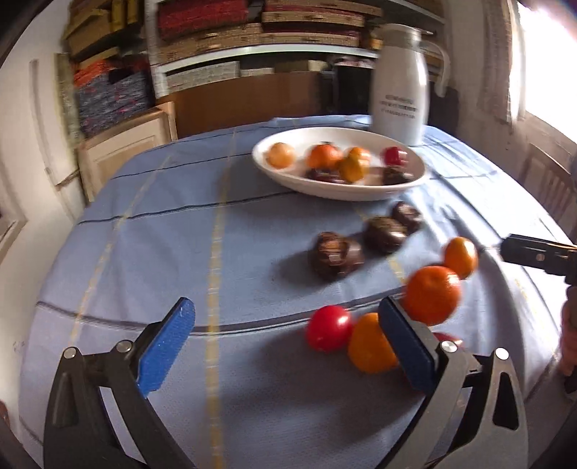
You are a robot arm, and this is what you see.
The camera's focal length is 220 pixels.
Operator: please estimate depth for point (304, 162)
Report lengths in centimetres.
Robot: 33.4
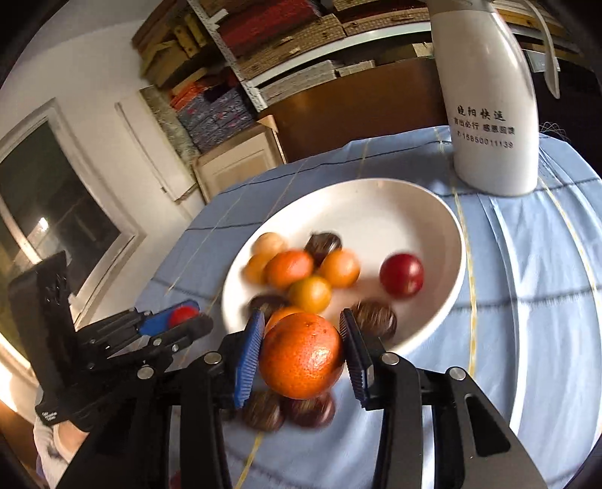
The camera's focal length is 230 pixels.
Operator: please estimate depth for point (303, 452)
Report lengths in centimetres.
Robot: 13.3
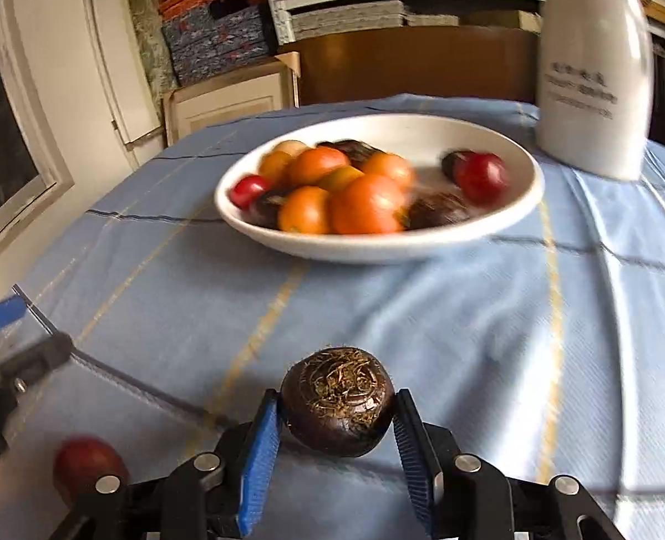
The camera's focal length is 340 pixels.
Operator: please estimate depth for point (358, 307)
Report lengths in centimetres.
Robot: 18.7
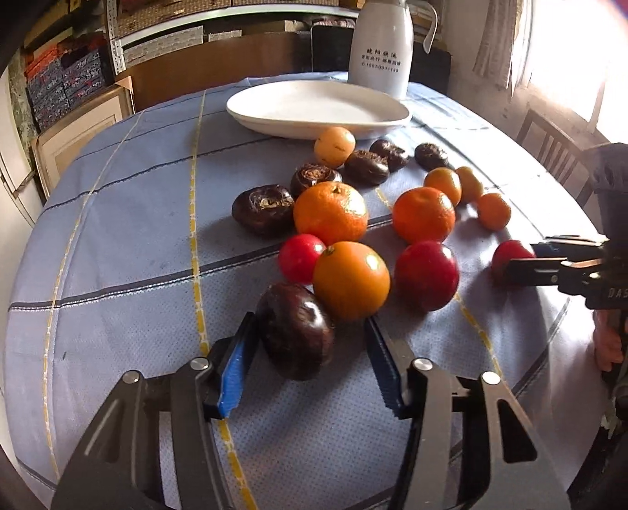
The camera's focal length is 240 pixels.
Operator: please estimate depth for point (205, 274)
Report lengths in centimetres.
Robot: 14.7
